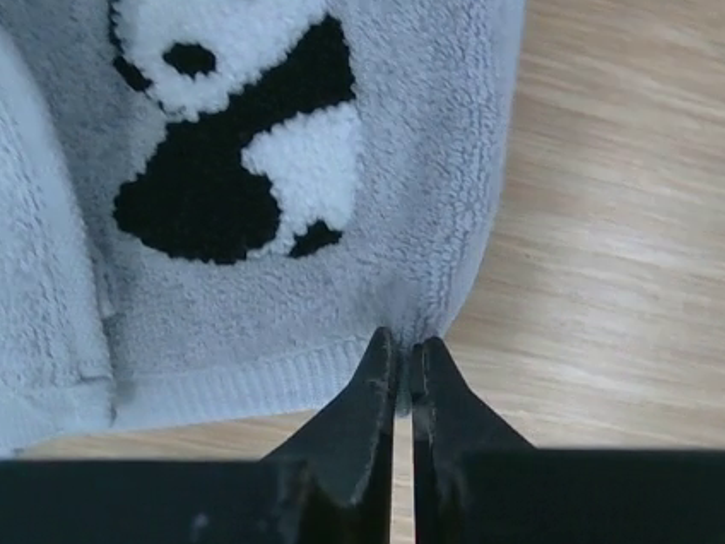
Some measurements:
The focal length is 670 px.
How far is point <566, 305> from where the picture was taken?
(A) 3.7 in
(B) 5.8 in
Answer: (B)
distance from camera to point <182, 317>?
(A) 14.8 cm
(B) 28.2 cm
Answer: (A)
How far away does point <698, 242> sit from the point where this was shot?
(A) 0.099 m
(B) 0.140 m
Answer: (B)
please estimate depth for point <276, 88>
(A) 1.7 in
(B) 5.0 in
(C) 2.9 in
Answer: (B)
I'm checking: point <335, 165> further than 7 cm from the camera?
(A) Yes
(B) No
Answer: (A)
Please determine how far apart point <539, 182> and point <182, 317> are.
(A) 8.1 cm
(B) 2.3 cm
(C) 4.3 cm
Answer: (A)
